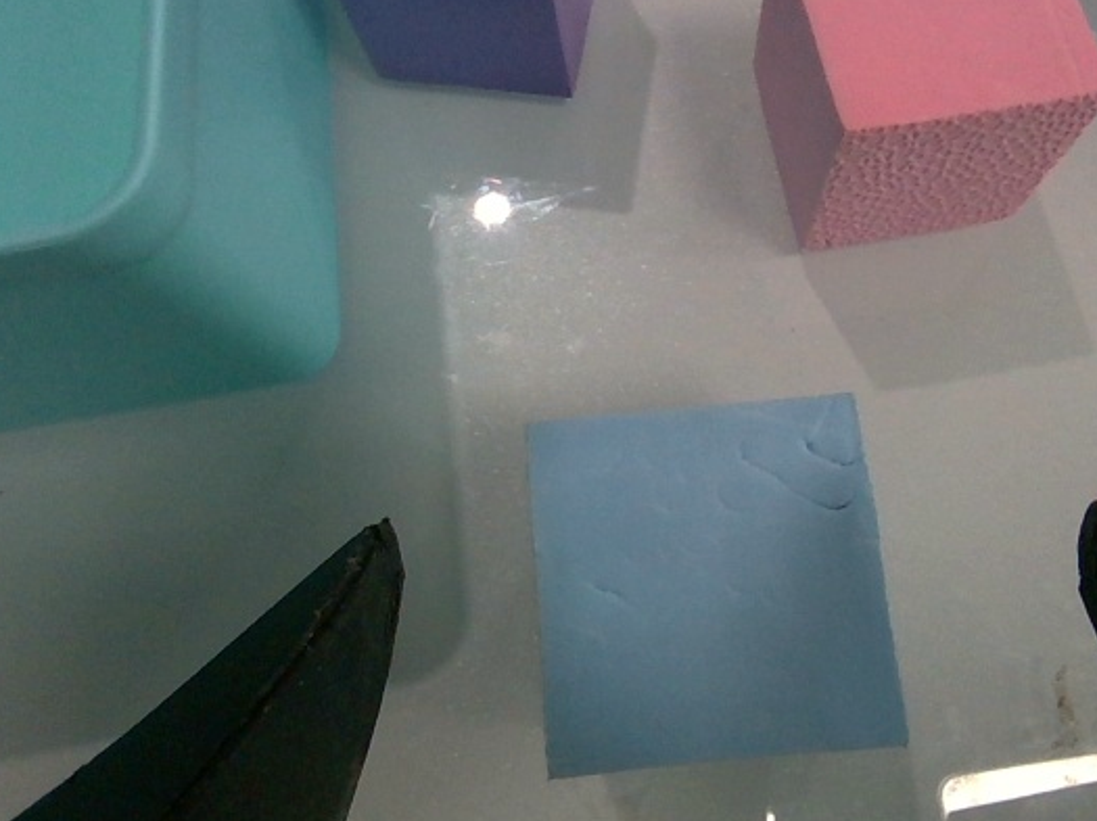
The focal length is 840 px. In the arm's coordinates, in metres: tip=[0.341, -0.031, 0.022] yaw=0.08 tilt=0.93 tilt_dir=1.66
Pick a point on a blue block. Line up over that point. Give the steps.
Blue block: pixel (713, 600)
Going straight down, the gripper lands at: (691, 564)
Gap right in the picture ≈ 0.004 m
Gap up in the picture ≈ -0.006 m
Picture right, in the arm's axes = (cos(yaw), sin(yaw)) = (cos(0.08), sin(0.08)) = (0.997, 0.080)
Picture up, in the arm's axes = (-sin(yaw), cos(yaw)) = (-0.080, 0.997)
Move = gap right × picture right + gap up × picture up = 0.004 × (0.997, 0.080) + (-0.006) × (-0.080, 0.997) = (0.004, -0.006) m
Goal = tip + move = (0.341, -0.031) + (0.004, -0.006) = (0.345, -0.037) m
Length of the move = √(0.004² + (-0.006)²) = 0.007 m
Lined up before moving (within 0.02 m)? 0.007 < 0.02, so yes
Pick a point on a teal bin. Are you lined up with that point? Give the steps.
Teal bin: pixel (155, 193)
Going straight down, the gripper lands at: (691, 564)
Gap right in the picture ≈ -0.084 m
Gap up in the picture ≈ 0.049 m
Picture right, in the arm's axes = (cos(yaw), sin(yaw)) = (cos(0.08), sin(0.08)) = (0.997, 0.080)
Picture up, in the arm's axes = (-sin(yaw), cos(yaw)) = (-0.080, 0.997)
Move = gap right × picture right + gap up × picture up = -0.084 × (0.997, 0.080) + 0.049 × (-0.080, 0.997) = (-0.088, 0.042) m
Goal = tip + move = (0.341, -0.031) + (-0.088, 0.042) = (0.253, 0.011) m
Length of the move = √((-0.088)² + 0.042²) = 0.098 m
Lined up (within 0.02 m)? 0.098 ≥ 0.02, so no
